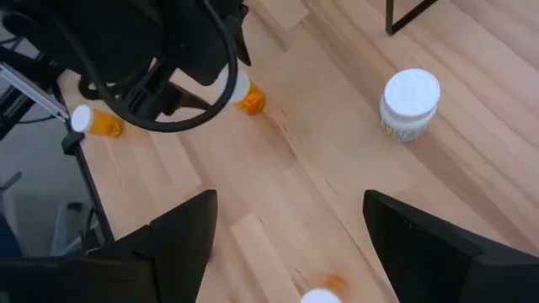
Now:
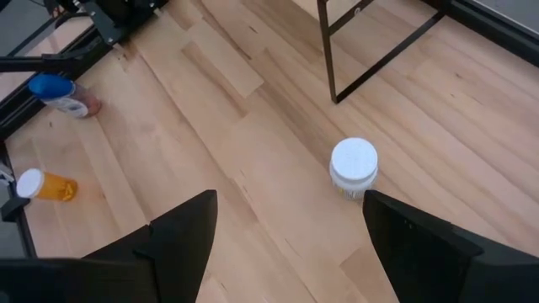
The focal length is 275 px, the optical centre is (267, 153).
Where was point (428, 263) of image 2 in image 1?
on the gripper
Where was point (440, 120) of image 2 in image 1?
[522, 51]
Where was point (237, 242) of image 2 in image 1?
[275, 181]
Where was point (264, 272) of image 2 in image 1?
[302, 210]
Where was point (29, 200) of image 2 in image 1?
[84, 135]
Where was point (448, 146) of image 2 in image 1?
[528, 83]
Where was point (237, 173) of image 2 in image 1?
[277, 112]
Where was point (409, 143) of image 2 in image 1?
[476, 79]
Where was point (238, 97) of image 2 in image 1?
[279, 29]
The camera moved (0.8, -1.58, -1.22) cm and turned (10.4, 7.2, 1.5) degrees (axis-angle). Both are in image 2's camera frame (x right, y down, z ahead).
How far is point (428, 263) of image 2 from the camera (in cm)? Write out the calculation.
Same point in image 1: it moves with the camera, so can't triangulate
Depth by eye ~ 7.1 cm
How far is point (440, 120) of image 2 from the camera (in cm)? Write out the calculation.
Same point in image 1: (522, 51)
Lens distortion: small
With the camera's turn undone = (522, 51) rotated by (-10.4, -7.2, -1.5) degrees = (453, 106)
Shift in y = 106 - 120 = -14 px
Pixels from centre = 106 - 153 = -47 px
Depth = (focal length * move down - pixels from centre * move ahead) / shift = (275 * (-1.58) - (-47) * (-1.22)) / (-14) = (-434.5 - 57.34) / (-14) = -491.84 / (-14) = 35.1 cm
